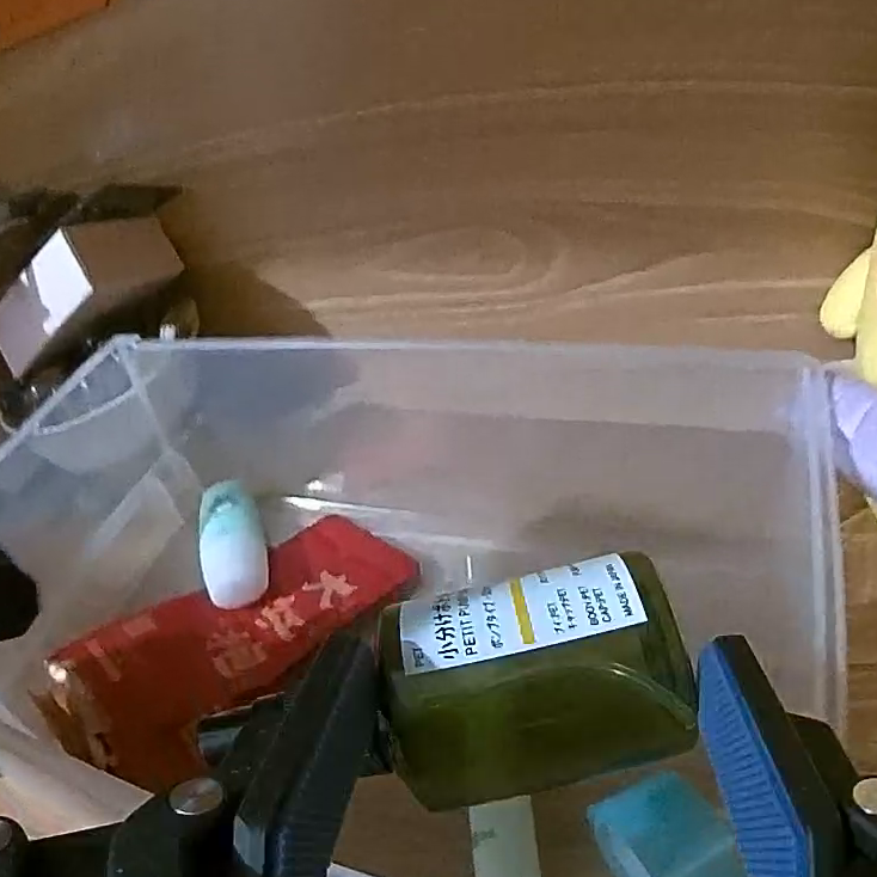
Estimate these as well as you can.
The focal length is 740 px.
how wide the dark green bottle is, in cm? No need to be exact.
5

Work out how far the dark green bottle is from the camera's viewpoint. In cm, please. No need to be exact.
11

